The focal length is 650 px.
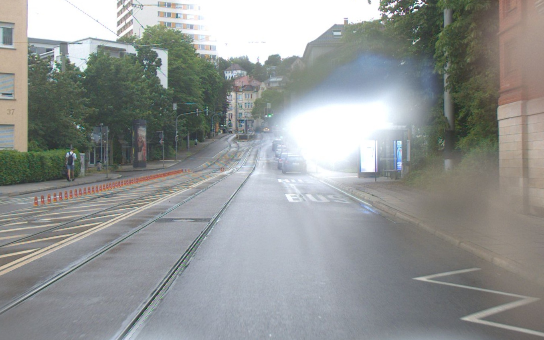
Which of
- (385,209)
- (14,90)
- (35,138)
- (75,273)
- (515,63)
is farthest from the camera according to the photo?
(35,138)

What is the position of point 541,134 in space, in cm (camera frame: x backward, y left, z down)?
(-1468, -612, -76)

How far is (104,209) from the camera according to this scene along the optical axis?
18773 millimetres

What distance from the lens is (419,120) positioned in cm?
2738

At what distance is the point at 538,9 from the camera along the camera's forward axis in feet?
47.0

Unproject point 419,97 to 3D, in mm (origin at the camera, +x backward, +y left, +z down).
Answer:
(-26518, -6071, -2841)

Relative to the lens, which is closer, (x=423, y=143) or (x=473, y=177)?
(x=473, y=177)

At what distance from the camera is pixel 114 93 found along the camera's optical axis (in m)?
57.9

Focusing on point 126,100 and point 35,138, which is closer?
point 35,138

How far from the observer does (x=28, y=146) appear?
3695cm

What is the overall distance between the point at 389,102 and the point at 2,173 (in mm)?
18889

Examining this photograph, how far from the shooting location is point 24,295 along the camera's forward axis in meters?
7.10

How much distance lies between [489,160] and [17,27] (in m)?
28.3

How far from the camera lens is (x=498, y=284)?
799 centimetres

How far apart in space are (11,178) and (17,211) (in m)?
15.2

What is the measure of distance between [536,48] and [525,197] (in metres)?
3.34

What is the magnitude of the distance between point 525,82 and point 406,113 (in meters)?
12.1

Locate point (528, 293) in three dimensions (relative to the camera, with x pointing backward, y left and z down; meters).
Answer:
(-7.53, -2.96, 1.35)

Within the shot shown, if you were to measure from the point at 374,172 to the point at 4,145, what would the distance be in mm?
20774

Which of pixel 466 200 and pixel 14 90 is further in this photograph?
pixel 14 90

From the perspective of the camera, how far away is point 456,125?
31.4 meters

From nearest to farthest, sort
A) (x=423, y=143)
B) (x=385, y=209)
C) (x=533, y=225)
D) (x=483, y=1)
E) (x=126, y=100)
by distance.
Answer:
(x=533, y=225) < (x=385, y=209) < (x=483, y=1) < (x=423, y=143) < (x=126, y=100)

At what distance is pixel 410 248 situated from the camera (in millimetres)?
10999
